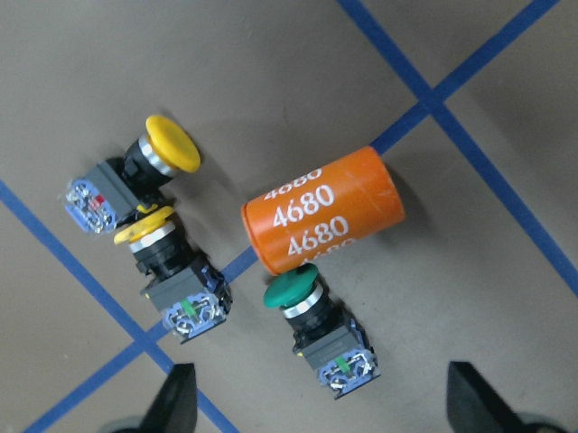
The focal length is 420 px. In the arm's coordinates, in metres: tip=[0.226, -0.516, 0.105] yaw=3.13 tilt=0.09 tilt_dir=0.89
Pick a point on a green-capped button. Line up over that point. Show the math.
Green-capped button: at (292, 286)
Where the gripper would land: (321, 289)
Offset right in the picture ≈ -0.017 m
Offset up in the picture ≈ 0.005 m
Picture right, in the arm's axes = (cos(yaw), sin(yaw)) = (cos(3.13), sin(3.13)) = (-1.000, 0.012)
Picture up, in the arm's axes = (-sin(yaw), cos(yaw)) = (-0.012, -1.000)
Move = offset right × picture right + offset up × picture up = -0.017 × (-1.000, 0.012) + 0.005 × (-0.012, -1.000) = (0.017, -0.005) m
Target = tip + move = (0.226, -0.516) + (0.017, -0.005) = (0.243, -0.521) m
Distance to move = √(0.017² + (-0.005)²) = 0.018 m
Lined up already (within 0.02 m)? 0.018 < 0.02, so yes
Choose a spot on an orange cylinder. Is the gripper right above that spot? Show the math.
Orange cylinder: at (346, 200)
Where the gripper would land: (321, 289)
Offset right in the picture ≈ 0.012 m
Offset up in the picture ≈ 0.056 m
Picture right, in the arm's axes = (cos(yaw), sin(yaw)) = (cos(3.13), sin(3.13)) = (-1.000, 0.012)
Picture up, in the arm's axes = (-sin(yaw), cos(yaw)) = (-0.012, -1.000)
Move = offset right × picture right + offset up × picture up = 0.012 × (-1.000, 0.012) + 0.056 × (-0.012, -1.000) = (-0.013, -0.056) m
Target = tip + move = (0.226, -0.516) + (-0.013, -0.056) = (0.213, -0.572) m
Distance to move = √((-0.013)² + (-0.056)²) = 0.057 m
Lined up (within 0.02 m)? 0.057 ≥ 0.02, so no
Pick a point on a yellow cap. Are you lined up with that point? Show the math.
Yellow cap: at (172, 143)
Where the gripper would land: (321, 289)
Offset right in the picture ≈ -0.082 m
Offset up in the picture ≈ 0.085 m
Picture right, in the arm's axes = (cos(yaw), sin(yaw)) = (cos(3.13), sin(3.13)) = (-1.000, 0.012)
Picture up, in the arm's axes = (-sin(yaw), cos(yaw)) = (-0.012, -1.000)
Move = offset right × picture right + offset up × picture up = -0.082 × (-1.000, 0.012) + 0.085 × (-0.012, -1.000) = (0.081, -0.086) m
Target = tip + move = (0.226, -0.516) + (0.081, -0.086) = (0.307, -0.602) m
Distance to move = √(0.081² + (-0.086)²) = 0.118 m
Lined up (within 0.02 m)? 0.118 ≥ 0.02, so no
